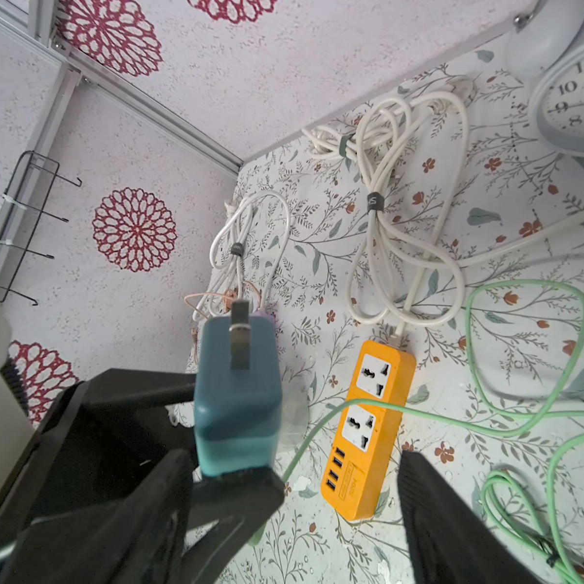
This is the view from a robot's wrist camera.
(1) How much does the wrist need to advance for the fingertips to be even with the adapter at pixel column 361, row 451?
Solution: 6.3 inches
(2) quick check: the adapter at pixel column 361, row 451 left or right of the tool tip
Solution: right
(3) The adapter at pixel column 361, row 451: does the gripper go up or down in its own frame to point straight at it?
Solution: down
